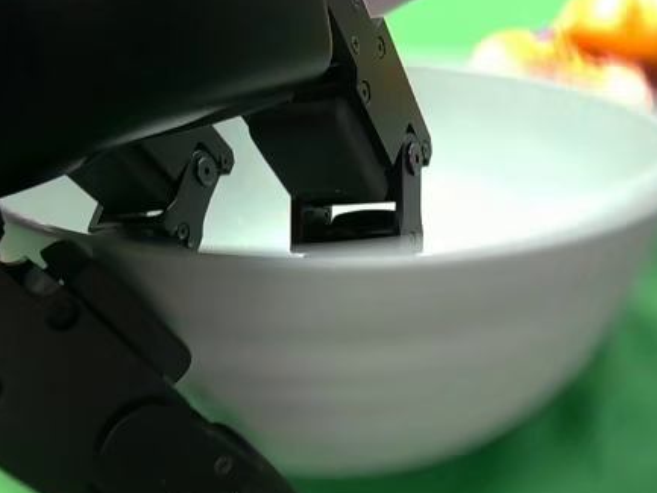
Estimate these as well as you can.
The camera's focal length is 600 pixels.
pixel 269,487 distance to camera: 3.5 inches
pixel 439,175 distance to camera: 8.5 inches
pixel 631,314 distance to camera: 8.5 inches
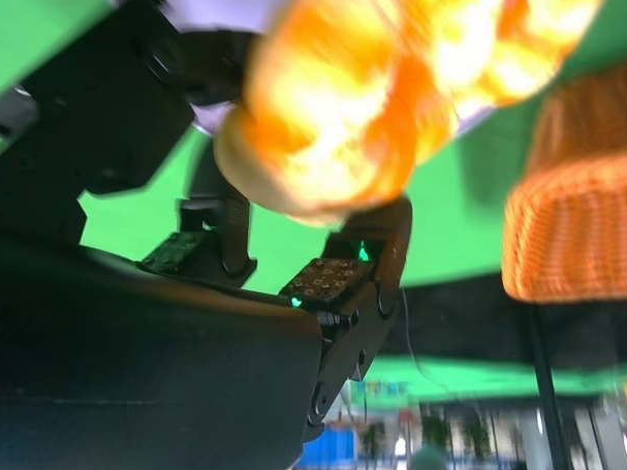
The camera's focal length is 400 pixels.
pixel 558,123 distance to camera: 8.0 inches
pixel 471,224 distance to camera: 13.7 inches
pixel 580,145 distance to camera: 7.1 inches
